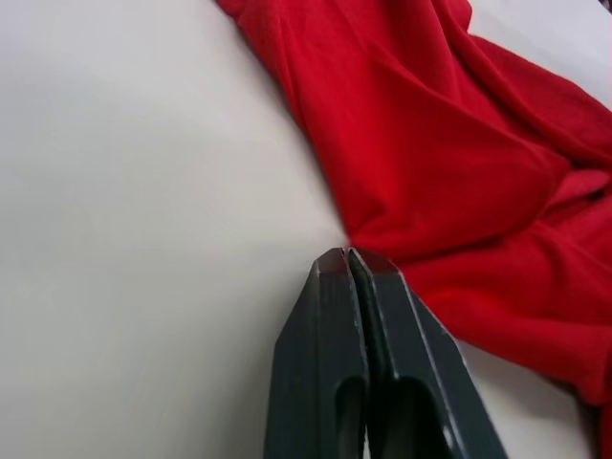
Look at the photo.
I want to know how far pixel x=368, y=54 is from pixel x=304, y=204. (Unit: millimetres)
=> 68 millimetres.
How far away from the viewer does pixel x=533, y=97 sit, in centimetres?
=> 17.4 centimetres.
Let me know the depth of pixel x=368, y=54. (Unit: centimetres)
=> 14.1 centimetres.
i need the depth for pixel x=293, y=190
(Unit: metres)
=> 0.116 metres.
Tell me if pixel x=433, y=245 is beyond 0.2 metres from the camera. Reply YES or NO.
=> NO.
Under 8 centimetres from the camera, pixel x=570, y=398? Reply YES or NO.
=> NO.
